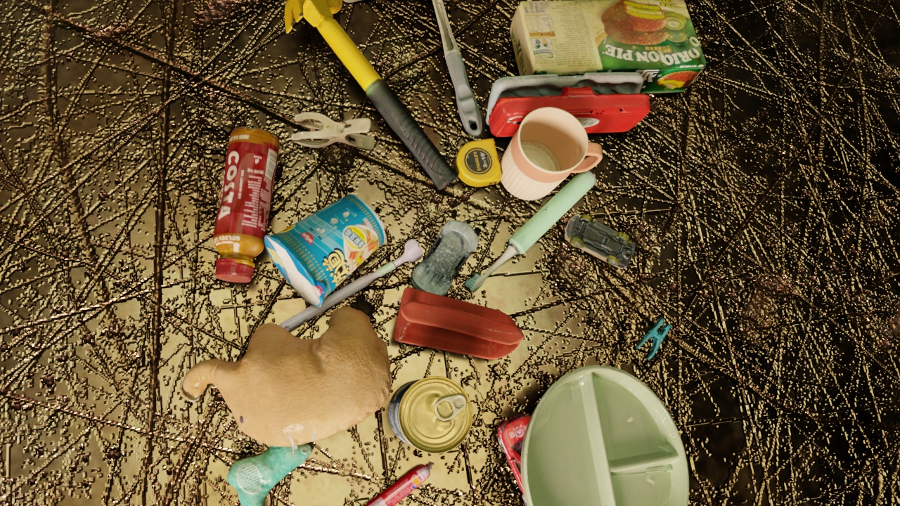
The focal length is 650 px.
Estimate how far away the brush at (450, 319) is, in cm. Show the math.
Opposite edges: (397, 313), (519, 343)
Actual size parallel to the image plane ≈ 14.4 cm
Size in pixels = √((519 − 397)² + (343 − 313)²) = 126 px
Depth = focal length × actual size / size in pixels = 650 × 14.4 / 126 = 74.3 cm
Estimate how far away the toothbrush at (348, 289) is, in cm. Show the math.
Opposite edges: (280, 324), (419, 246)
Actual size parallel to the image plane ≈ 18.8 cm
Size in pixels = √((419 − 280)² + (324 − 246)²) = 159 px
Depth = focal length × actual size / size in pixels = 650 × 18.8 / 159 = 76.9 cm
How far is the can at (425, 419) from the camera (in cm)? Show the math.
Opposite edges: (387, 414), (472, 414)
Actual size parallel to the image plane ≈ 9.1 cm
Size in pixels = 472 − 387 = 85 px
Depth = focal length × actual size / size in pixels = 650 × 9.1 / 85 = 69.6 cm
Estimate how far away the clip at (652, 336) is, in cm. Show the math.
Opposite edges: (663, 317), (637, 349)
Actual size parallel to the image plane ≈ 5.1 cm
Size in pixels = √((663 − 637)² + (349 − 317)²) = 41 px
Depth = focal length × actual size / size in pixels = 650 × 5.1 / 41 = 80.9 cm
